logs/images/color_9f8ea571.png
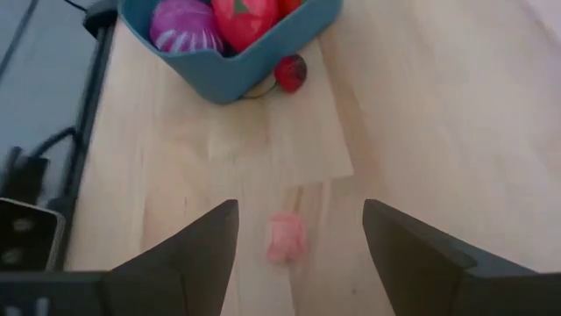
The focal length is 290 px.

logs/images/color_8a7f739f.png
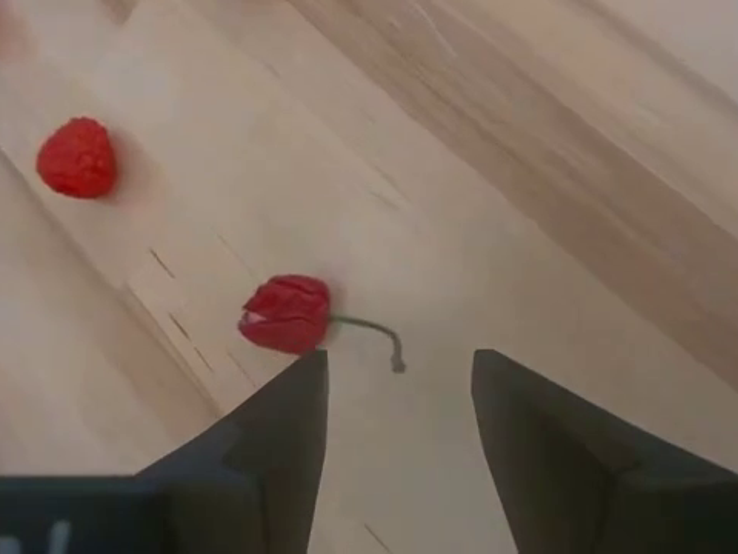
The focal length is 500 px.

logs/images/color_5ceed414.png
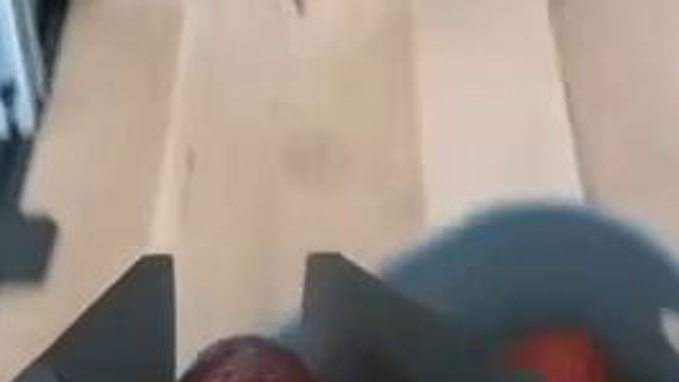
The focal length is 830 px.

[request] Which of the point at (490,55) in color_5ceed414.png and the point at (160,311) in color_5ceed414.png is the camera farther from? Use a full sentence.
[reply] Of the point at (490,55) in color_5ceed414.png and the point at (160,311) in color_5ceed414.png, the one sitting further away is the point at (490,55) in color_5ceed414.png.
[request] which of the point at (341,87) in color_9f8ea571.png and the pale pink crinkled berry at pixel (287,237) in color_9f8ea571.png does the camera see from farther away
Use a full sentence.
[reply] Seen from the camera, of the point at (341,87) in color_9f8ea571.png and the pale pink crinkled berry at pixel (287,237) in color_9f8ea571.png the further one is the point at (341,87) in color_9f8ea571.png.
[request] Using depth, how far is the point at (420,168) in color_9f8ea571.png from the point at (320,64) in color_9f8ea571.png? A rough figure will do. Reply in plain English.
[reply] Straight-line distance, the point at (420,168) in color_9f8ea571.png to the point at (320,64) in color_9f8ea571.png: 103 mm.
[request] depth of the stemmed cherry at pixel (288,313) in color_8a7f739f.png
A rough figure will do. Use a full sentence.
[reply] In camera coordinates, the stemmed cherry at pixel (288,313) in color_8a7f739f.png has a depth of 142 mm.
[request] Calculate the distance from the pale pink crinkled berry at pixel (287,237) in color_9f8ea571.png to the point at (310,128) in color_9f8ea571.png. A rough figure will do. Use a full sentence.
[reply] The real-world distance between the pale pink crinkled berry at pixel (287,237) in color_9f8ea571.png and the point at (310,128) in color_9f8ea571.png is approximately 76 mm.
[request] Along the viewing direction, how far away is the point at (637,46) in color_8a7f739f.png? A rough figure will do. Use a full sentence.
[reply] The distance from the camera to the point at (637,46) in color_8a7f739f.png comes out to 130 mm.
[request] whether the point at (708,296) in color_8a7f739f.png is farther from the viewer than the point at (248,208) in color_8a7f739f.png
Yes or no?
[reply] no
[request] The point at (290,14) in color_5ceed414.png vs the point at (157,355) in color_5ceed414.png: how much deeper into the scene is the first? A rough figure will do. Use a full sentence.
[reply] With the point at (157,355) in color_5ceed414.png set to zero depth, the point at (290,14) in color_5ceed414.png sits at 254 mm.
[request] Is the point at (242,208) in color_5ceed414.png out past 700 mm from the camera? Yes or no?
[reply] no
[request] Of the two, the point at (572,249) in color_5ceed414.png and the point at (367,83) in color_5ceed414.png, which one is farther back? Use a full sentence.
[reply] Between the point at (572,249) in color_5ceed414.png and the point at (367,83) in color_5ceed414.png, the greater distance from the camera belongs to the point at (367,83) in color_5ceed414.png.
